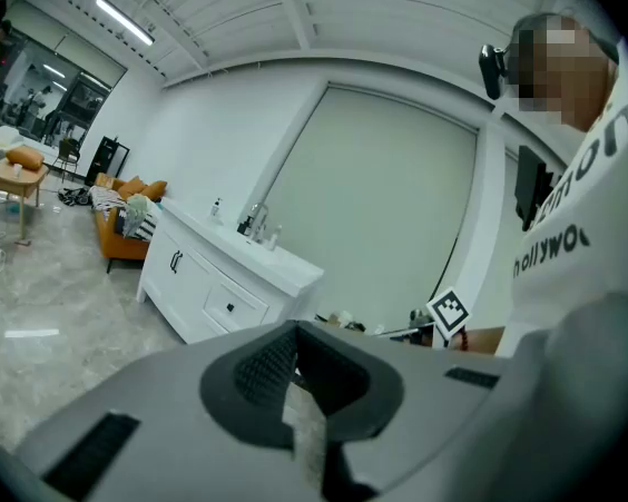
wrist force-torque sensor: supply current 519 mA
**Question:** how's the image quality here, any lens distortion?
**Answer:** Strong fisheye distortion, a bit soft

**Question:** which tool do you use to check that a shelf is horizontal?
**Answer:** A spirit level

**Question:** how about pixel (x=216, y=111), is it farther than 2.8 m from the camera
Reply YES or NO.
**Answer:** NO.

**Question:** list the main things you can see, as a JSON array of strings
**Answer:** ["gripper", "white cabinet", "faucet", "orange sofa", "cushions", "person in white shirt", "black and white square marker", "window blind", "ceiling light", "tiled floor"]

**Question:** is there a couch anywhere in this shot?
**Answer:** Yes, there's an orange one on the left side of the room.

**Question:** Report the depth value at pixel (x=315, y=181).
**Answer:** 1.33 m.

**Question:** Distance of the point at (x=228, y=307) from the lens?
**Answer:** 0.67 m.

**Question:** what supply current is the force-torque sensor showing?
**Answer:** 519 mA

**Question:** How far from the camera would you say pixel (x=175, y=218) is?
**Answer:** 0.78 m.

